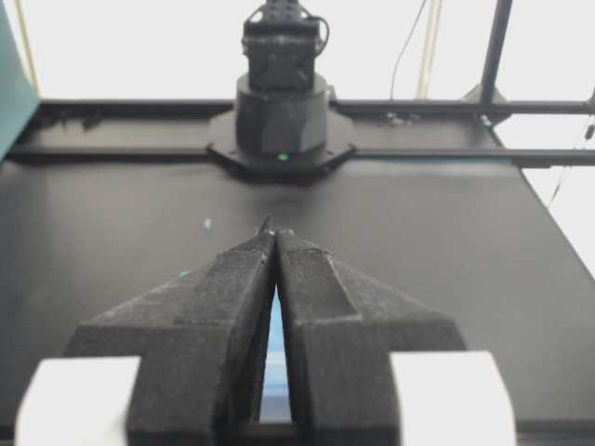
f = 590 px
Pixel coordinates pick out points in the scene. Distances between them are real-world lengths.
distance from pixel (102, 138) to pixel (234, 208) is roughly 30.6 centimeters
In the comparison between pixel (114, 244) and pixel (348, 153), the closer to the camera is pixel (114, 244).
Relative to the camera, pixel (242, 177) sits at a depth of 80.6 centimeters.
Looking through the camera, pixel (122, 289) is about 59.3 centimeters away.
